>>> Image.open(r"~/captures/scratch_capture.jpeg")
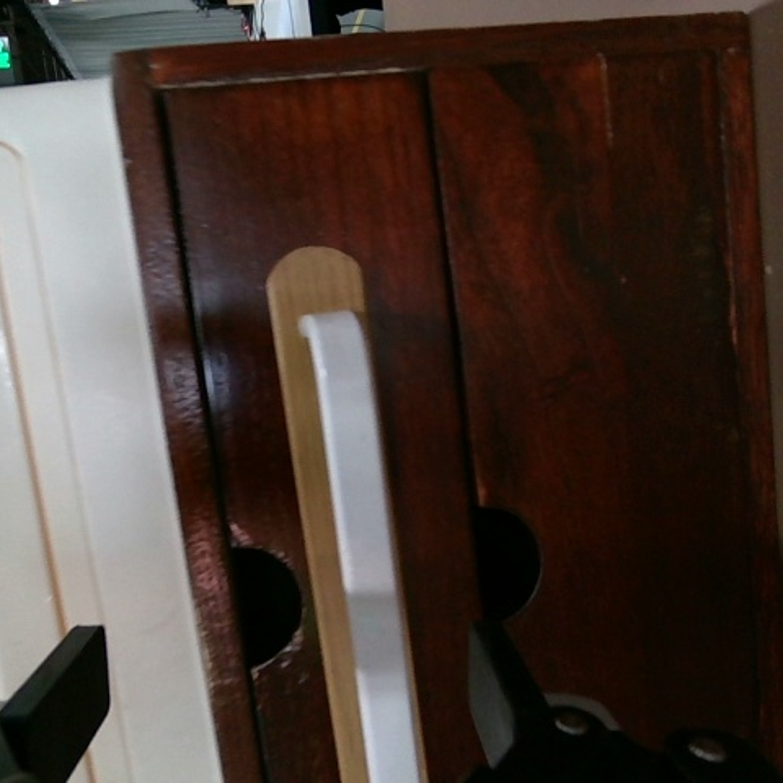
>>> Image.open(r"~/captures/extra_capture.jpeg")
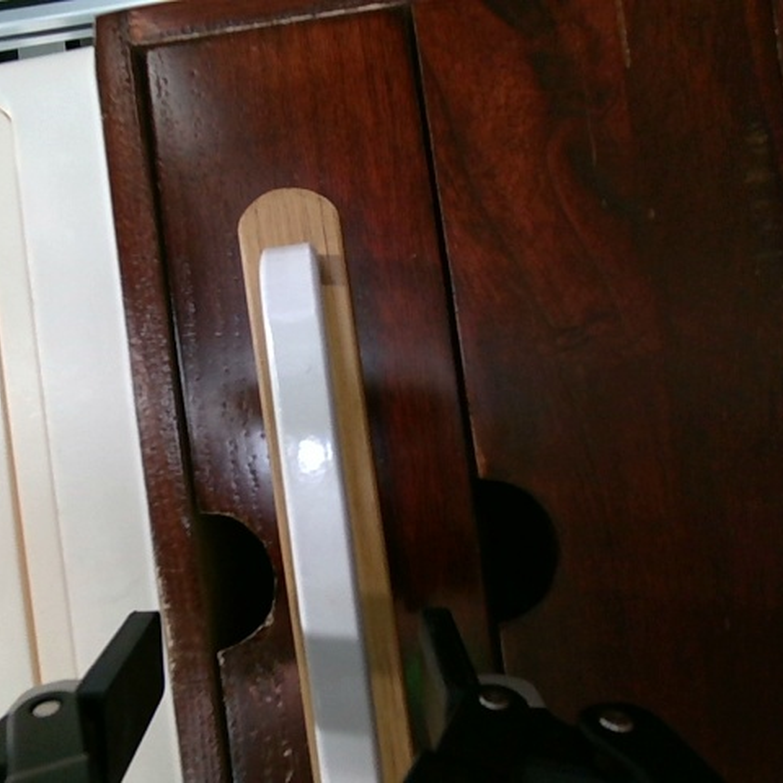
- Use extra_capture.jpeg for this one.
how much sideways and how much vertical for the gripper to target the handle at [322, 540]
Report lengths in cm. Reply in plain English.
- 1.0 centimeters to the right and 2.1 centimeters up to line up with the handle at [322, 540].
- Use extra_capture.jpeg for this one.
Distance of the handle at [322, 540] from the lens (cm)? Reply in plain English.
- It's 15.0 centimeters away.
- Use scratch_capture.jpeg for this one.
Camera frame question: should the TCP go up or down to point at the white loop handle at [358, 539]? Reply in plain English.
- Up, toward the white loop handle at [358, 539].
